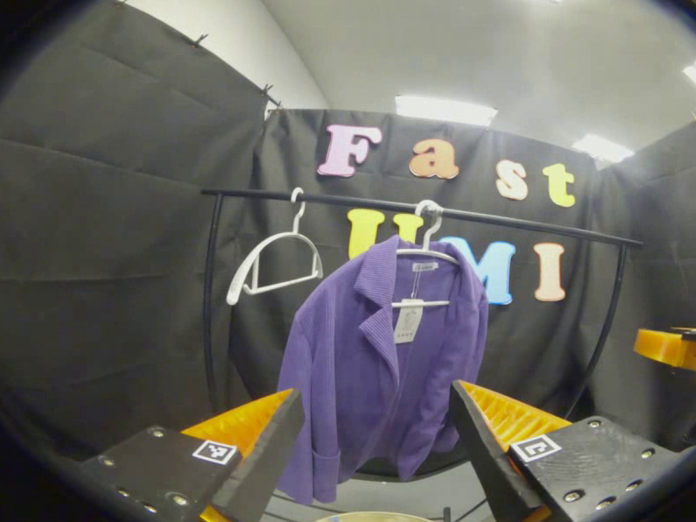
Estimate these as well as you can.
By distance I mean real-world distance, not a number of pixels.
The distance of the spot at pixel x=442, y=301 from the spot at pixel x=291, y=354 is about 0.298 meters.
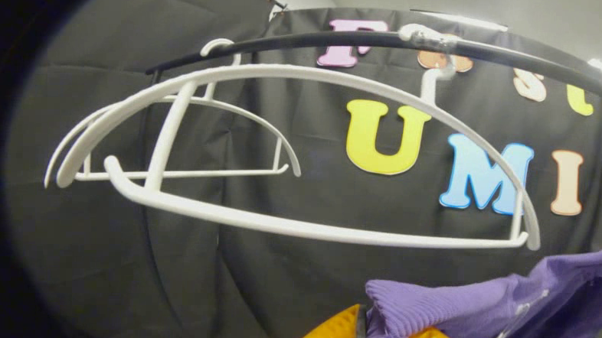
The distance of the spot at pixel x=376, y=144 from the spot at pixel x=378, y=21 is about 0.710 meters.
